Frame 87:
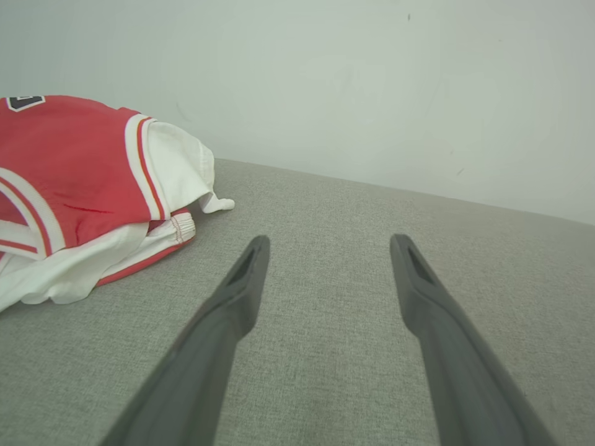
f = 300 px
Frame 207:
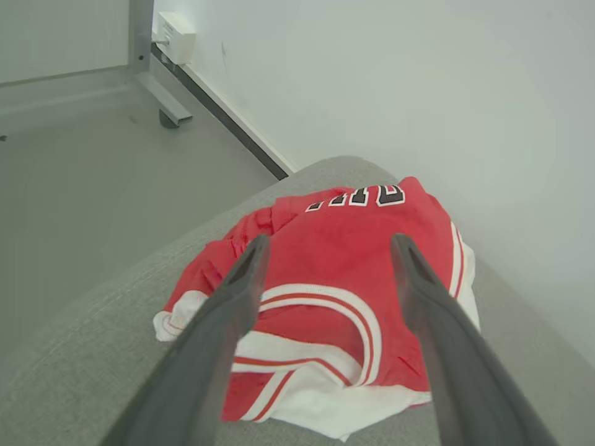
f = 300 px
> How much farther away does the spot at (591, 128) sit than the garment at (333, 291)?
21 cm.
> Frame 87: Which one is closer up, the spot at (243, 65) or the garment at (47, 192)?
The garment at (47, 192).
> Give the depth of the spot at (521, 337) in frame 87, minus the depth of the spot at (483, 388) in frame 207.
17 cm.
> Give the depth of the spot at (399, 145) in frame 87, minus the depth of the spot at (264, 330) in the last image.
42 cm.
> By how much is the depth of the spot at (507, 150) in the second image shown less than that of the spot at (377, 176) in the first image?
16 cm.
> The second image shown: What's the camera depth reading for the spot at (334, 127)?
64 cm.
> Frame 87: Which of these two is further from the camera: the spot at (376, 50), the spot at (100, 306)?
The spot at (376, 50).
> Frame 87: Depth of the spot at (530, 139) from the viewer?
55 cm.
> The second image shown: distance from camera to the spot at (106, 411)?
19 cm.
